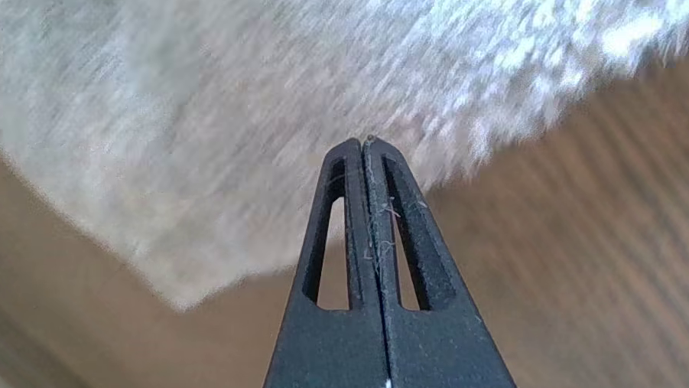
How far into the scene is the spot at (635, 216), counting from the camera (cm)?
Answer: Its depth is about 15.4 cm.
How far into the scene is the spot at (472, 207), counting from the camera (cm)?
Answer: Its depth is about 17.8 cm.
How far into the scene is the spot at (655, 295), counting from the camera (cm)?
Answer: Its depth is about 16.3 cm.
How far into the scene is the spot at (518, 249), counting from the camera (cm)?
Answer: Its depth is about 17.7 cm.
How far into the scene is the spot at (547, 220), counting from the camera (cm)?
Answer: Its depth is about 16.7 cm.
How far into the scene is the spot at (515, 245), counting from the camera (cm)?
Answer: Its depth is about 17.7 cm.
